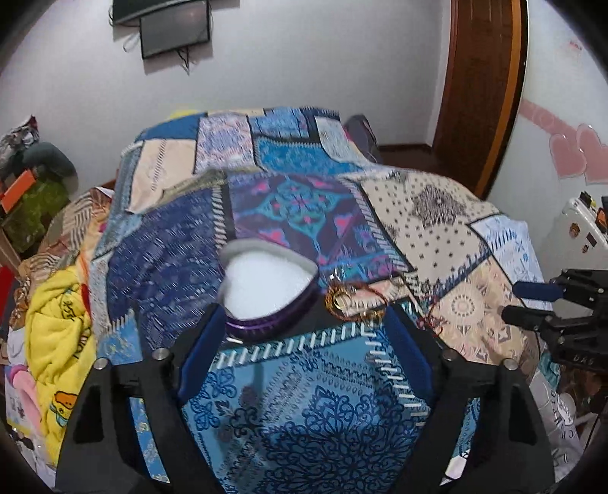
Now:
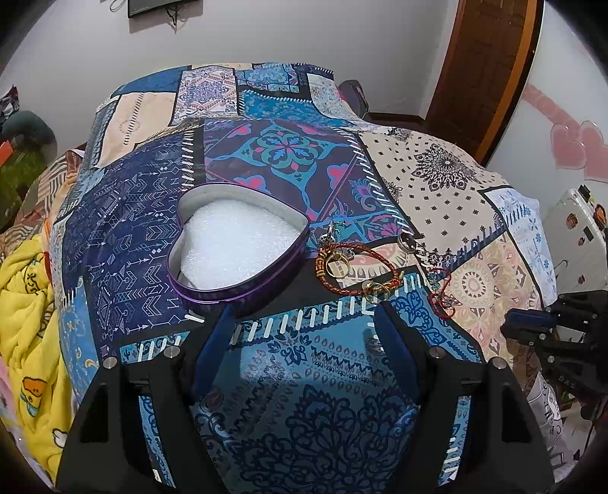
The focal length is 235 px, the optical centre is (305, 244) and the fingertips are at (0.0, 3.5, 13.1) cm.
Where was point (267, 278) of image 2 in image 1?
[289, 310]
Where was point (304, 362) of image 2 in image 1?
[316, 370]
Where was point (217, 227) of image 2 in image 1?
[249, 273]
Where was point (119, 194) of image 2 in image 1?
[162, 242]
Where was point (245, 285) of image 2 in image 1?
[273, 315]
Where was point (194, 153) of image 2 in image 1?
[224, 209]
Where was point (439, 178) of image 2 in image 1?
[431, 216]
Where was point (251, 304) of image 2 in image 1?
[277, 329]
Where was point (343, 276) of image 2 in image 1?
[347, 307]
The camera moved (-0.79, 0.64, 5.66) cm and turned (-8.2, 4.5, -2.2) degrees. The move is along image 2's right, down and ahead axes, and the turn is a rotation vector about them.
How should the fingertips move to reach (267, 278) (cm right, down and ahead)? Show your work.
In image 1: (289, 310)
Lens distortion: small
Without the rotation = (289, 310) rotated by (8.2, -4.5, 2.2) degrees = (269, 274)
Shift in y = 274 − 278 = -4 px, too small to triangulate
Depth ≈ 13.8 cm
Right of the camera = (x − centre x) × depth ÷ focal length = (267 − 305) × 13.8 ÷ 235 = -2.2 cm
Down from the camera = (y − centre y) × depth ÷ focal length = (278 − 244) × 13.8 ÷ 235 = 2.0 cm
Offset = (right, down, depth) − fingertips = (-2.2, 2.0, 13.8) − (0.0, 3.5, 13.1) = (-2.2, -1.5, 0.7) cm
Between the fingers? maybe
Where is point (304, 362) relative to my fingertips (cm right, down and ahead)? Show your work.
In image 1: (316, 370)
Lens distortion: too large to triangulate
Depth ≈ 12.5 cm
Right of the camera ≈ 0.0 cm
Down from the camera ≈ 6.9 cm
Offset = (right, down, depth) − fingertips = (0.0, 6.9, 12.5) − (0.0, 3.5, 13.1) = (0.0, 3.4, -0.6) cm
Between the fingers? no
